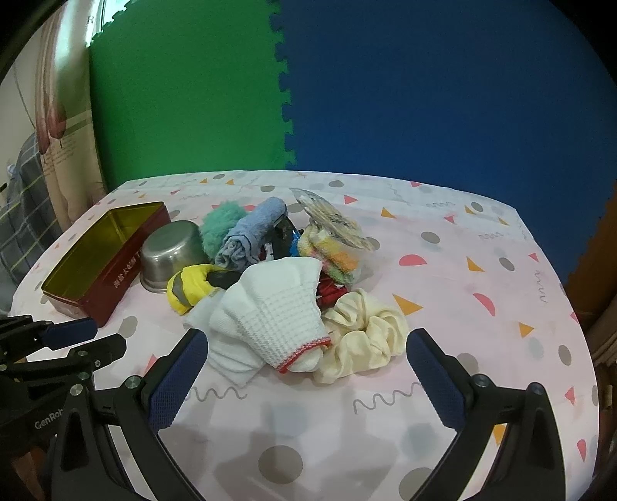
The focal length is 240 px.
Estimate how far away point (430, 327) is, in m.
0.21
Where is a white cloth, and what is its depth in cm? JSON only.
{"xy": [270, 312], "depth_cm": 16.2}
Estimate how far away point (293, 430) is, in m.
0.14
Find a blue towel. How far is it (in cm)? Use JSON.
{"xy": [243, 242], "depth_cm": 24.7}
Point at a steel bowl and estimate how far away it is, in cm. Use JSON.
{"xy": [174, 247], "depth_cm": 26.1}
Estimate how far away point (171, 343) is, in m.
0.20
